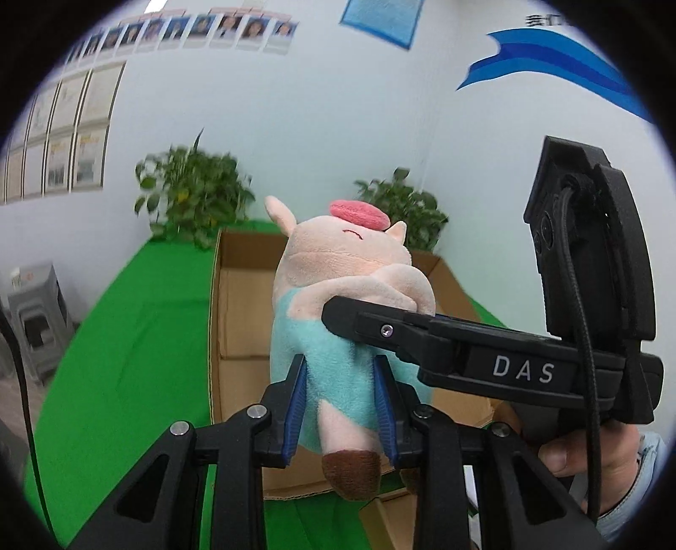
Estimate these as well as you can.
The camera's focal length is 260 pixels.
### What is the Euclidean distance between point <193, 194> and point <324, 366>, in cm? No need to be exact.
85 cm

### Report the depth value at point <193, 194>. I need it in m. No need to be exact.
0.71 m

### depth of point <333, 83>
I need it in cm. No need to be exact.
89 cm

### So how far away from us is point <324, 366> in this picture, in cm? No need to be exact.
11 cm

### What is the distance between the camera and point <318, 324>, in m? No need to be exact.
0.12 m

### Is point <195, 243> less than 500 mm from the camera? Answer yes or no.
no

